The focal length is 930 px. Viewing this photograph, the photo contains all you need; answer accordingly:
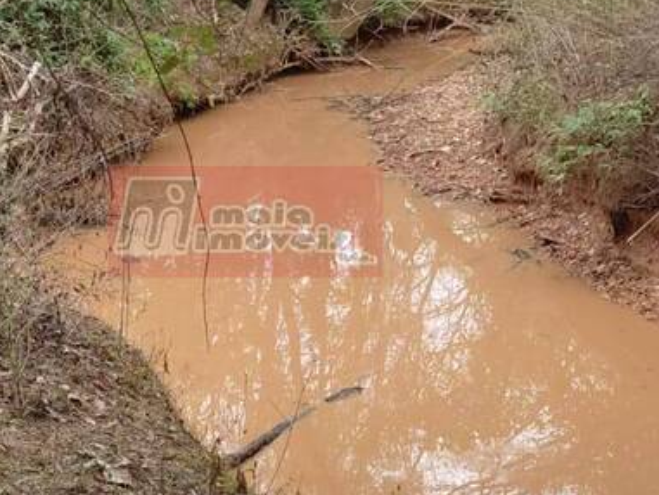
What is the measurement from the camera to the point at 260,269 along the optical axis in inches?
318

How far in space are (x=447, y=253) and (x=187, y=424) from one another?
389cm

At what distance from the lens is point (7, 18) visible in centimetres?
873

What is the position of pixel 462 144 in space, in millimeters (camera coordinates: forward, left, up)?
(10714, -1504, 1174)

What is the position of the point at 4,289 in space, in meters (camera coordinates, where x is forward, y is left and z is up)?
(4.86, 1.74, -0.23)

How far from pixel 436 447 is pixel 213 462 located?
1.64 metres

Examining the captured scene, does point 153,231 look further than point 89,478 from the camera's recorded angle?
Yes

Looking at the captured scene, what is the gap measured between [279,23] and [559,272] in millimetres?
7016

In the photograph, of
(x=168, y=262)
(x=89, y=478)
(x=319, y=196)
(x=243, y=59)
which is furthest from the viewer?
(x=243, y=59)

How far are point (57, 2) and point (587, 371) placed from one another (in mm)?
5662

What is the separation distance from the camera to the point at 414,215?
9493mm

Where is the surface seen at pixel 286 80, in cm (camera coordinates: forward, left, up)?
(1367, 64, 247)

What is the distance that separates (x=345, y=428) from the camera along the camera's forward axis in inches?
231

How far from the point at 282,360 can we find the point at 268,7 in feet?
26.6

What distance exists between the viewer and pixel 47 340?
530 cm

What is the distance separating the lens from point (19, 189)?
16.7ft

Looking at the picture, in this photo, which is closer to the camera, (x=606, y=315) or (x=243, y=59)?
(x=606, y=315)

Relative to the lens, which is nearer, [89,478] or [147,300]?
[89,478]

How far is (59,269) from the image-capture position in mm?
6607

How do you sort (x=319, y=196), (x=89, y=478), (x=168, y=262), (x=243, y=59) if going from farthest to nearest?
(x=243, y=59), (x=319, y=196), (x=168, y=262), (x=89, y=478)

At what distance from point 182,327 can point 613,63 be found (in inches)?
166

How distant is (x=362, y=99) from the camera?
1289cm

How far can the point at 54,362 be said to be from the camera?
16.8 feet
